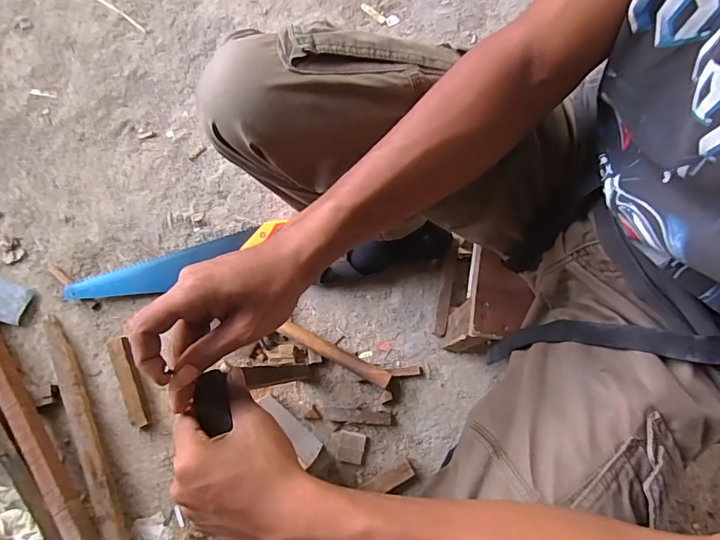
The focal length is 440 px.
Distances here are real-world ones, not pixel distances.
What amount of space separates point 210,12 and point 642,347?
37.73 inches

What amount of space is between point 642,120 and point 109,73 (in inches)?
37.18

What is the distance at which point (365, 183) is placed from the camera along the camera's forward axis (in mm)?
333

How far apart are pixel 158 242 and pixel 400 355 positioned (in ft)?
1.577

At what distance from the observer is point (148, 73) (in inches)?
34.70

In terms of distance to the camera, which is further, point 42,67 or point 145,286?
point 42,67

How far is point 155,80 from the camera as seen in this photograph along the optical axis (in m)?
0.878

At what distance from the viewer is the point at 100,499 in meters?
0.681

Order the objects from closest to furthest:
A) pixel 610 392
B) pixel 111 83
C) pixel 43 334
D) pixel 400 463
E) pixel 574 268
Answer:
pixel 610 392 → pixel 574 268 → pixel 400 463 → pixel 43 334 → pixel 111 83

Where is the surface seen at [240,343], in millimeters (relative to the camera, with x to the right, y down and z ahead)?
(-84, 51, 310)

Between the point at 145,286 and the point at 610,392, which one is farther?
the point at 145,286

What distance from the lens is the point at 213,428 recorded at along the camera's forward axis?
33.9 cm

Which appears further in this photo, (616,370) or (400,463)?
(400,463)

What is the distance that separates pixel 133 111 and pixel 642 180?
2.908 feet

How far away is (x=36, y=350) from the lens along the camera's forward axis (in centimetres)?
76.9

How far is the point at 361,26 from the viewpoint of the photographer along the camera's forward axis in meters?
0.894

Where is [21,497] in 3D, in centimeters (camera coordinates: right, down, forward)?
(-51.9, 34.8, 67.9)

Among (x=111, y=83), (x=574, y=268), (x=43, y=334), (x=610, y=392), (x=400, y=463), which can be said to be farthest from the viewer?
(x=111, y=83)

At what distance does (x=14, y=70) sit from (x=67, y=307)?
498 mm

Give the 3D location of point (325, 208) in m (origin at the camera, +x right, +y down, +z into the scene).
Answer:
(-0.026, -0.046, 0.331)

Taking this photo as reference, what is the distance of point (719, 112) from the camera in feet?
0.743

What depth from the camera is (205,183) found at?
0.838 meters

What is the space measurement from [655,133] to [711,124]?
2.63 inches
